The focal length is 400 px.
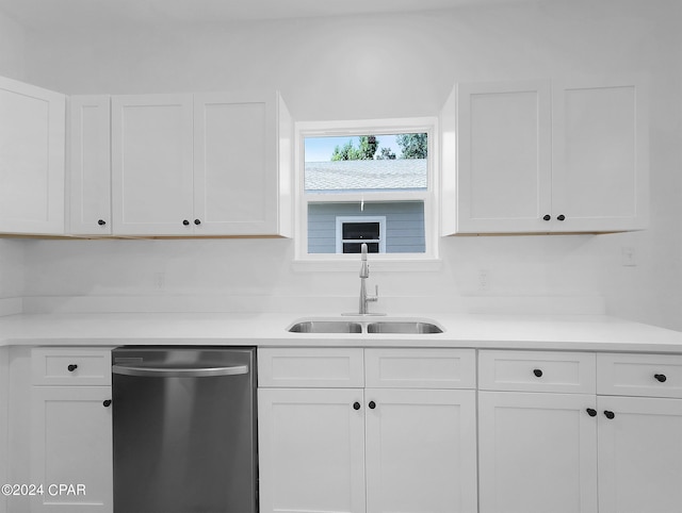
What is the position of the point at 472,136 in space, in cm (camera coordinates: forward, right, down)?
(192, 64, -58)

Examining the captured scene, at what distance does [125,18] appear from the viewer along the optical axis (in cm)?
237

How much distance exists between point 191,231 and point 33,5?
1.68m

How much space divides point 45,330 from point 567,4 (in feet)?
10.5

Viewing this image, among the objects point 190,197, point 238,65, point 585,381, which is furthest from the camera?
point 238,65

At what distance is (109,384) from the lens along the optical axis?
1.68 metres

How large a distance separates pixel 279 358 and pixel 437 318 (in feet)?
2.97

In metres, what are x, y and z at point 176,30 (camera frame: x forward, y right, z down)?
(2.42, -1.01, -1.38)

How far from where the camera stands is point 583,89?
186cm

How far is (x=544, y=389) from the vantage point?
1586mm

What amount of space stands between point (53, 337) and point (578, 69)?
2.97 meters

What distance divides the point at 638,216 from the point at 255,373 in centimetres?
188

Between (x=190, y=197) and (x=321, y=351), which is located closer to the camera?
(x=321, y=351)

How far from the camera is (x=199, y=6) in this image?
2.27 meters

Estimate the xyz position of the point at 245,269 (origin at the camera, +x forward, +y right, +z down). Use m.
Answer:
(2.38, -0.57, 0.08)

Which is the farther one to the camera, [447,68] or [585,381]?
[447,68]

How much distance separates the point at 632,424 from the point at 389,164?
1.77 m

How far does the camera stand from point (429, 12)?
2316 millimetres

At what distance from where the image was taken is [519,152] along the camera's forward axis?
6.22 feet

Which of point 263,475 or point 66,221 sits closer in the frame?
point 263,475

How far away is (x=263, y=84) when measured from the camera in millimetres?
2393

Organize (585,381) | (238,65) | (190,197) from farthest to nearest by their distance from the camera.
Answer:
1. (238,65)
2. (190,197)
3. (585,381)

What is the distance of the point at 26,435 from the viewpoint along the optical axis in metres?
1.71
